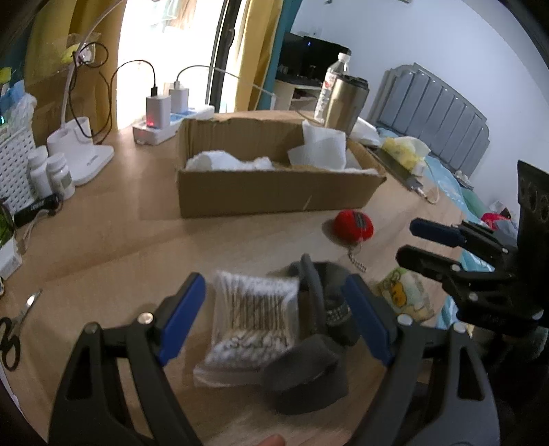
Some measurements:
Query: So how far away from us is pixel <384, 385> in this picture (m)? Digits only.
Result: 0.043
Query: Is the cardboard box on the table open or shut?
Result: The cardboard box is open at the top.
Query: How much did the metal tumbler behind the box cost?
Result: Can't tell from the photo.
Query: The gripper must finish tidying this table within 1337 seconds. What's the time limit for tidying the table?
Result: 1337 seconds
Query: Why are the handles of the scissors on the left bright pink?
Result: They're not pink; they're black.
